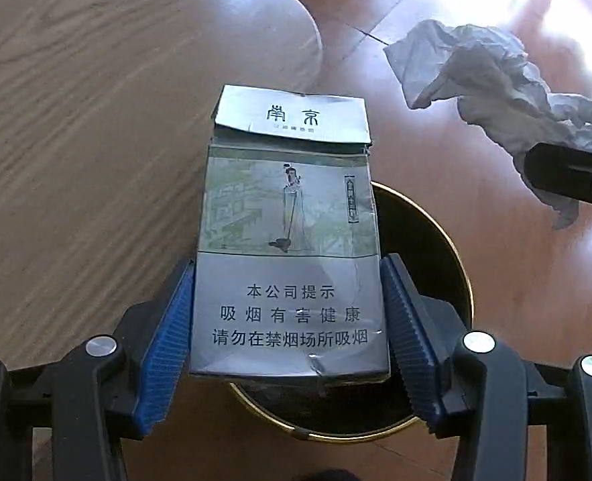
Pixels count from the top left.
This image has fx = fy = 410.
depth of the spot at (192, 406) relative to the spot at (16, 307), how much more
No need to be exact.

Roughly 392 millimeters.

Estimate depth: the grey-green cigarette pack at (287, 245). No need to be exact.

It's about 121 millimeters away.

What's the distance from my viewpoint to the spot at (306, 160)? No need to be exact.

It's about 134 millimeters away.

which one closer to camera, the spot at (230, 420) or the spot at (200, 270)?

The spot at (200, 270), by the look of it.

